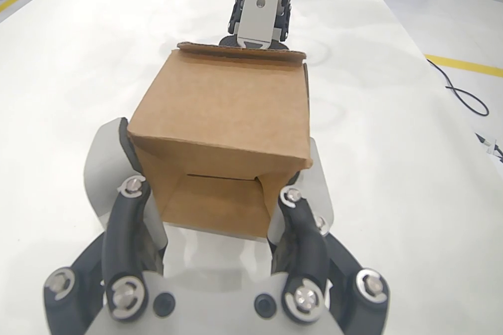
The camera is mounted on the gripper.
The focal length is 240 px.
### I'm curious how wide the box at (218, 128) is.
Options: 15.2 centimeters | 3.8 centimeters | 7.6 centimeters
7.6 centimeters

